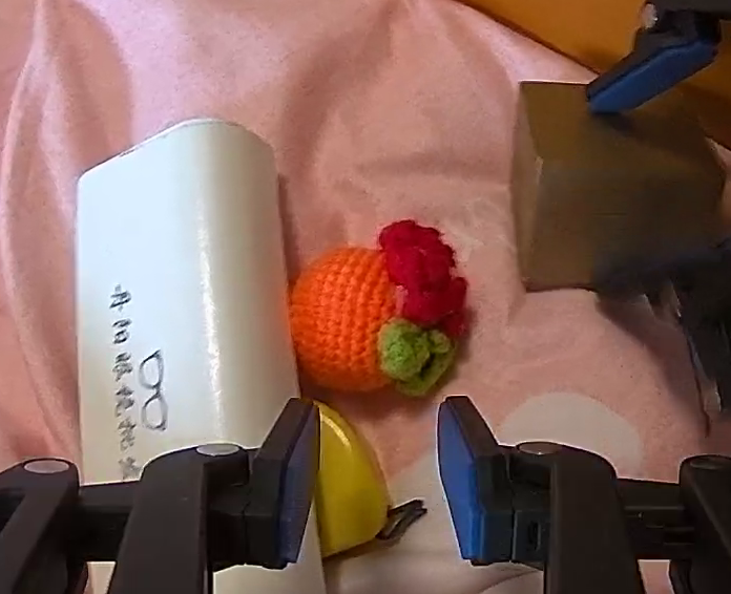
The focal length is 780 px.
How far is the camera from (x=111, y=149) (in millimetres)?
258

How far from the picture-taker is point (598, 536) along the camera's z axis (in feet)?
0.276

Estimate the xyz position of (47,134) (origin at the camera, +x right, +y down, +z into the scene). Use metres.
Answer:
(-0.112, -0.055, 0.256)

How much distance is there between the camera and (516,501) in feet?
0.365

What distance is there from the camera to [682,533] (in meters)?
0.094

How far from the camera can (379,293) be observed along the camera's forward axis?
21.7cm

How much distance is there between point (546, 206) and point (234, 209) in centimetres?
8.8

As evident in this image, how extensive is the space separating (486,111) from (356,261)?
0.085m

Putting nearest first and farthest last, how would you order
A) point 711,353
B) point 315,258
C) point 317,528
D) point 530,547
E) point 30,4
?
1. point 530,547
2. point 711,353
3. point 317,528
4. point 315,258
5. point 30,4

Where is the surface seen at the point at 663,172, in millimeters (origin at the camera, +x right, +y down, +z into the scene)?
(85, -35, 211)

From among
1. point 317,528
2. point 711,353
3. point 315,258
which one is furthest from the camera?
point 315,258

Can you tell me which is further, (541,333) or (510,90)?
(510,90)

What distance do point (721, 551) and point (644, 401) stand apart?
147 mm

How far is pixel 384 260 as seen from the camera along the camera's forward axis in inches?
8.68

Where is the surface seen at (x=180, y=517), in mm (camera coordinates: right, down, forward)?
(-22, 26, 89)

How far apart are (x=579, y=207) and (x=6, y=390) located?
0.607ft

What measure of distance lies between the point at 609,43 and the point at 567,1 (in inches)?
0.88

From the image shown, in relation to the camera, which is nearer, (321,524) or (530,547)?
(530,547)

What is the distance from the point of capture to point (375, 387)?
221 mm

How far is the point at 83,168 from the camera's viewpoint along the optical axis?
0.822ft

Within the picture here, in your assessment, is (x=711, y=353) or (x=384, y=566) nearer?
(x=711, y=353)

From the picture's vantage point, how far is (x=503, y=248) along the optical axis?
24.5 centimetres

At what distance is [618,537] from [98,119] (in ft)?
0.771
